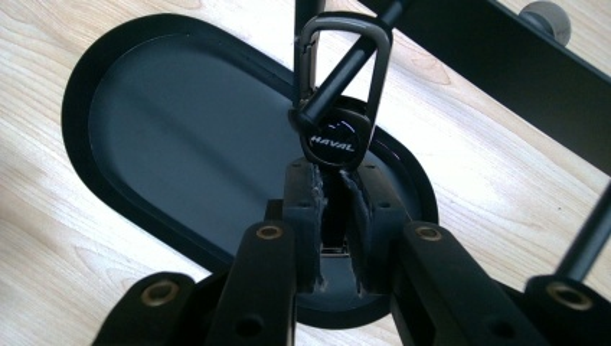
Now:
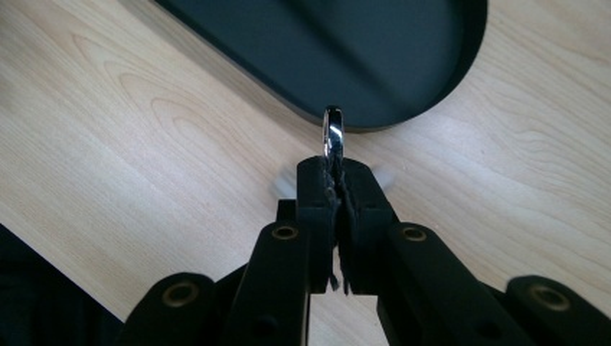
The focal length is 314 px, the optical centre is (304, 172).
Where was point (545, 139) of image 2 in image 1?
hidden
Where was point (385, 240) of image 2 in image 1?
on the gripper
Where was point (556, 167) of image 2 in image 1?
hidden
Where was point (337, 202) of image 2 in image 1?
on the gripper
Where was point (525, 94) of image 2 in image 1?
[478, 260]
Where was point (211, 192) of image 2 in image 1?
out of view
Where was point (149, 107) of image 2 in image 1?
hidden
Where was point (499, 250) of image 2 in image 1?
out of view
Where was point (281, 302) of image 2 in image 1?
on the gripper
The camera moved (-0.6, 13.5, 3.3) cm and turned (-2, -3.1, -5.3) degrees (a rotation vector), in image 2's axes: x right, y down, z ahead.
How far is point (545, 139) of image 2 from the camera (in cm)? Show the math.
Same point in image 1: hidden, so can't triangulate
Depth by eye ≈ 22.4 cm
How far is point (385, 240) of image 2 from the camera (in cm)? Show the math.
Same point in image 1: it moves with the camera, so can't triangulate
Depth by eye ≈ 7.4 cm
